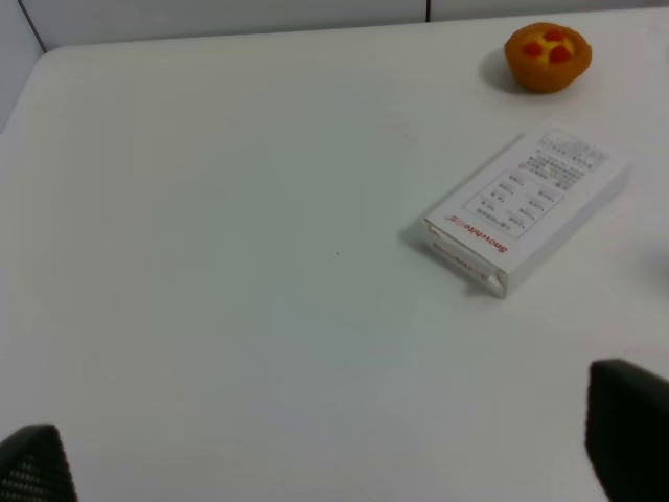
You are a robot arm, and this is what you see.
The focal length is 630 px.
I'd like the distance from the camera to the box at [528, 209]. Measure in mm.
457
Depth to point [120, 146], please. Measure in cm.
59
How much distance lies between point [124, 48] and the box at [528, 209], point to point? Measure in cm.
47
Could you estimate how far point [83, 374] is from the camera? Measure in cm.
43
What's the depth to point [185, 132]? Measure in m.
0.59
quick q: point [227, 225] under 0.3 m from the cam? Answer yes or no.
No.
